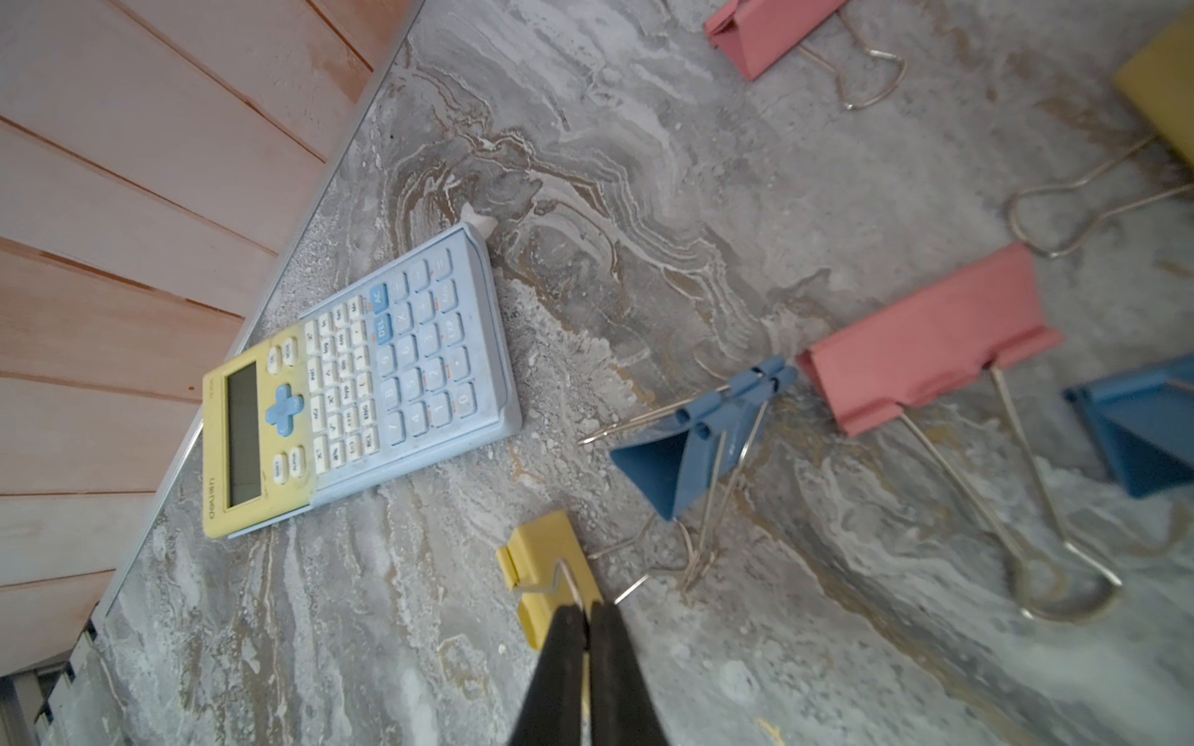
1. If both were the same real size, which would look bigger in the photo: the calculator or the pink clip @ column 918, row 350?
the pink clip
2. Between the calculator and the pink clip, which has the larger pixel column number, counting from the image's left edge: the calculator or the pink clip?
the pink clip
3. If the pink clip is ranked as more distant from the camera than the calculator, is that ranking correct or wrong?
wrong
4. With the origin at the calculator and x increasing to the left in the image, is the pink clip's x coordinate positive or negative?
negative
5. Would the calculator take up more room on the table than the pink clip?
yes
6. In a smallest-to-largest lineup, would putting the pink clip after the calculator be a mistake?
yes
